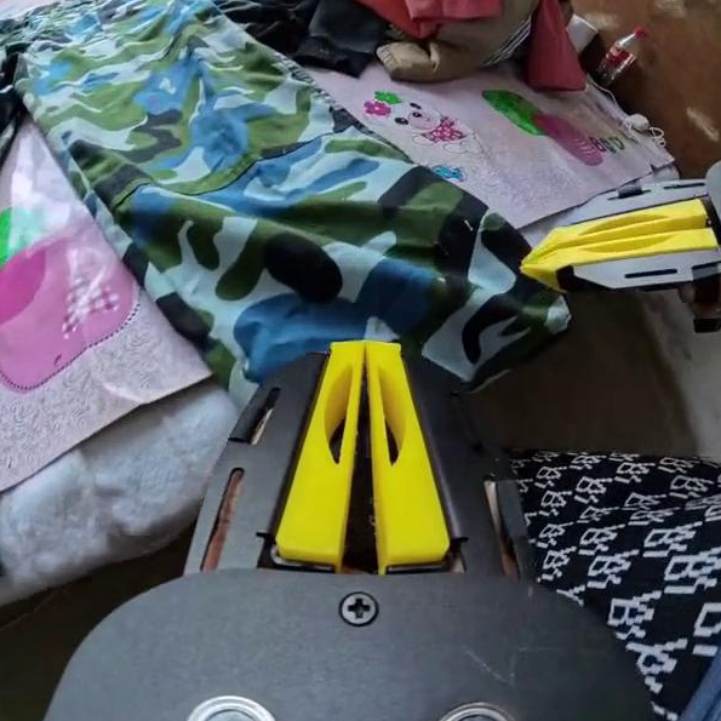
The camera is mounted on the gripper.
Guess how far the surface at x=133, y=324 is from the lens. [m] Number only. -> 0.20
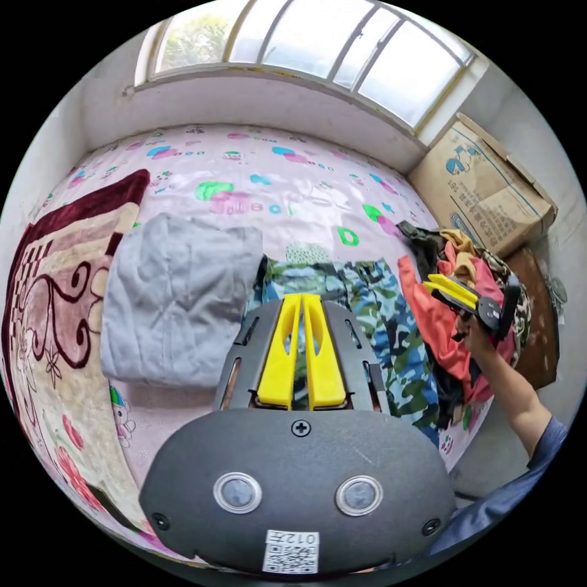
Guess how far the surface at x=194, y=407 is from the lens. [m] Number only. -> 0.28
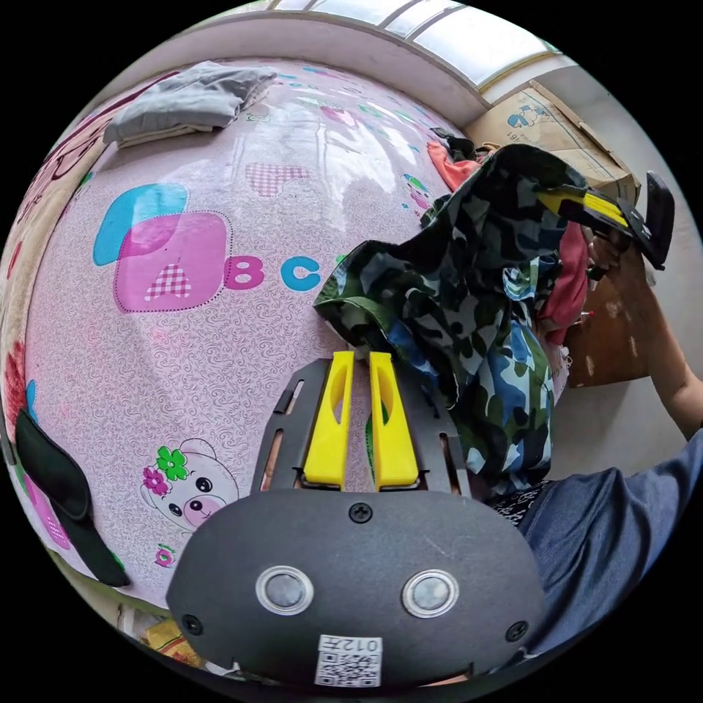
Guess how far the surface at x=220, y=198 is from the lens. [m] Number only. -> 0.17
